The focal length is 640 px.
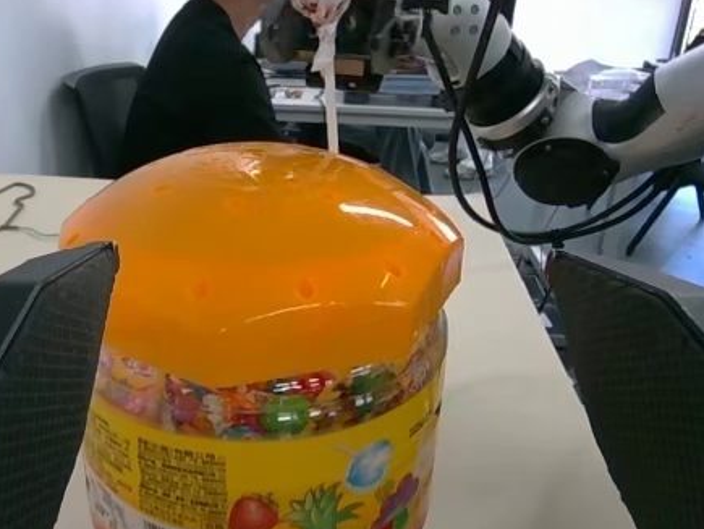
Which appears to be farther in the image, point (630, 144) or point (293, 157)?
point (630, 144)

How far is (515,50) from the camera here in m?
0.41

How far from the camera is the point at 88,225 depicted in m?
0.20

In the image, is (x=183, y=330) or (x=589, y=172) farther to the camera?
(x=589, y=172)

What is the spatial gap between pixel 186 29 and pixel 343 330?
106.6cm

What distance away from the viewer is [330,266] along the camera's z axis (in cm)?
17.4

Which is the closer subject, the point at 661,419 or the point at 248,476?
the point at 661,419

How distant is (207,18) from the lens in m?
1.11

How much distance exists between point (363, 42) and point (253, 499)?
21.8 centimetres

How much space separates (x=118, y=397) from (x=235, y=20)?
3.609 feet

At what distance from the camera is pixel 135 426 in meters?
0.18

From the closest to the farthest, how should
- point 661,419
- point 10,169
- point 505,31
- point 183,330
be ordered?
point 661,419
point 183,330
point 505,31
point 10,169

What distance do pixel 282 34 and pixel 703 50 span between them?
0.930ft

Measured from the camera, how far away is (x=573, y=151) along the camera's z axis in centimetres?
44.5

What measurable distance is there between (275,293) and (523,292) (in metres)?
0.44

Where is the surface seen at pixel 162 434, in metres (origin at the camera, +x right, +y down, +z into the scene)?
(-0.054, 0.048, 0.181)

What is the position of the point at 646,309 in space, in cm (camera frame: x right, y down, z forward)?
(3.5, 0.5, 8.0)

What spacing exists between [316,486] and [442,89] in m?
0.30

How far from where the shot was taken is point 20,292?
0.07m

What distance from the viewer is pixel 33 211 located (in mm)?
742

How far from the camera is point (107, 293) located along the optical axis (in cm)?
9.8

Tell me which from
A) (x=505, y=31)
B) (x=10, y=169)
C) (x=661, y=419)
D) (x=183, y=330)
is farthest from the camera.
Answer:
(x=10, y=169)

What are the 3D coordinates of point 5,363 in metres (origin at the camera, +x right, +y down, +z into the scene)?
(-0.035, 0.010, 0.062)
